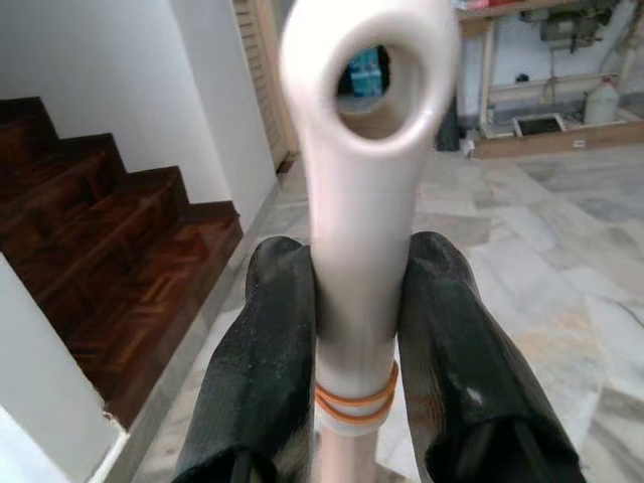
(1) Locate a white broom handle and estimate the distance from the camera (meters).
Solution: (357, 201), 0.069 m
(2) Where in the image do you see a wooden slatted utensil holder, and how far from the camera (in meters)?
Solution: I don't see any wooden slatted utensil holder in this image.
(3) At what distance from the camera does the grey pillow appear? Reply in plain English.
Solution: I don't see the grey pillow anywhere in the frame.
